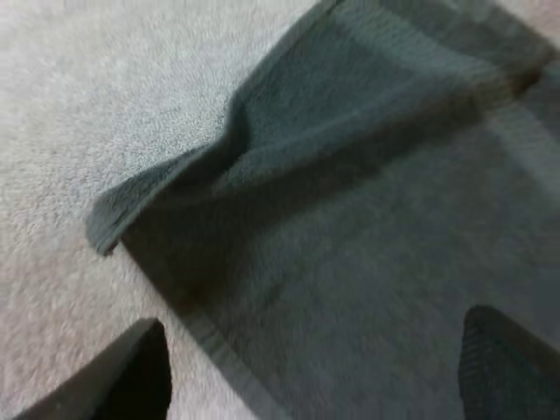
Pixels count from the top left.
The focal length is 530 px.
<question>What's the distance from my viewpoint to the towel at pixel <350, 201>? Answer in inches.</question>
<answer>~12.0 inches</answer>
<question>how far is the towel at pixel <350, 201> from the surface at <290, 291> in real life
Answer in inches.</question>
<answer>~2.4 inches</answer>
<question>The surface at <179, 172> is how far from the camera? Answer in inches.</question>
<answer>~11.5 inches</answer>
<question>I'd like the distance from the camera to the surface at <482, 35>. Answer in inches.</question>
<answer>~12.9 inches</answer>
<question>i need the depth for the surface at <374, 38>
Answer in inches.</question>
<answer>~12.7 inches</answer>
